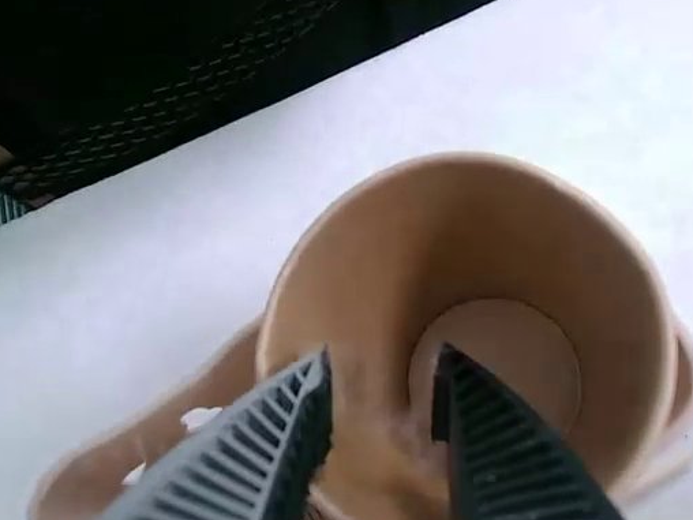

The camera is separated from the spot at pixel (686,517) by 25.2 centimetres.
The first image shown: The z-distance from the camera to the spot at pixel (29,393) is 33.7 centimetres.
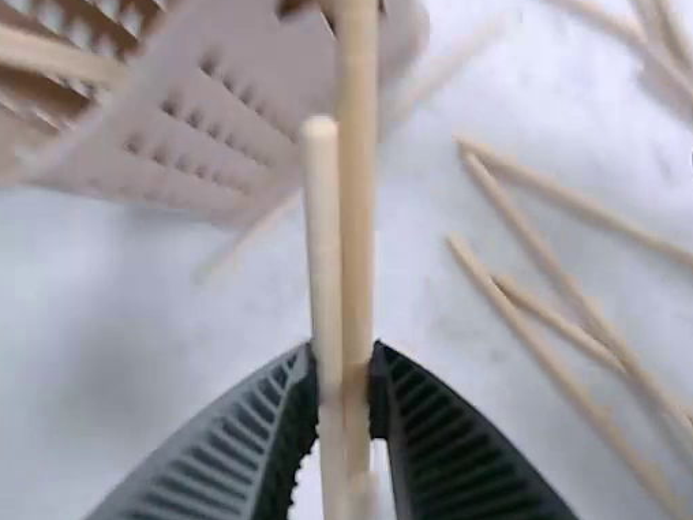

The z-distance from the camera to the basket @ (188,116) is 18.2 centimetres.
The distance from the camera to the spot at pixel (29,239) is 31.8 centimetres.
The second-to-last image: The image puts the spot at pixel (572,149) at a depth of 31.5 centimetres.
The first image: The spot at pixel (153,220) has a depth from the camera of 35.7 centimetres.
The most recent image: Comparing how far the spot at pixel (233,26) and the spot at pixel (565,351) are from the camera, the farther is the spot at pixel (565,351).
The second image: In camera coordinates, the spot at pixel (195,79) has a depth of 17.0 centimetres.
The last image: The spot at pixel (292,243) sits 29.5 centimetres from the camera.
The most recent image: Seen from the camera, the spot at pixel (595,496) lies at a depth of 27.4 centimetres.
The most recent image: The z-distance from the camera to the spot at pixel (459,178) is 28.1 centimetres.
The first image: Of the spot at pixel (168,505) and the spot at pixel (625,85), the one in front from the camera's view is the spot at pixel (168,505).
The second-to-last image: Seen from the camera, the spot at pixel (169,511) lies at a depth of 8.7 centimetres.
